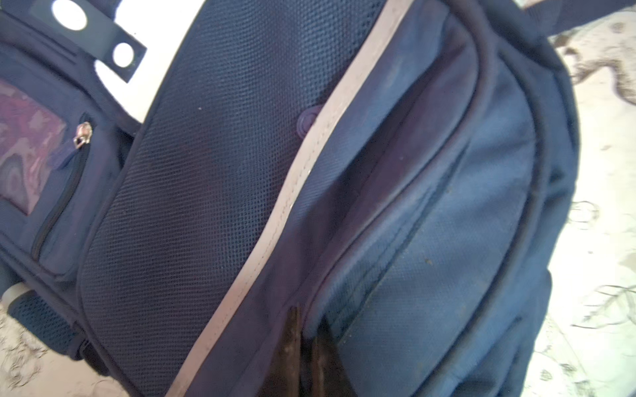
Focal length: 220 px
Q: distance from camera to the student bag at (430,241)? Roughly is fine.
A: Around 0.08 m
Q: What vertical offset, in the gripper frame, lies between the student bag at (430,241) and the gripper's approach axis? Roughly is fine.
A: 0.04 m up
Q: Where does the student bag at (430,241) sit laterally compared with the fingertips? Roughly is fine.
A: 0.05 m to the right
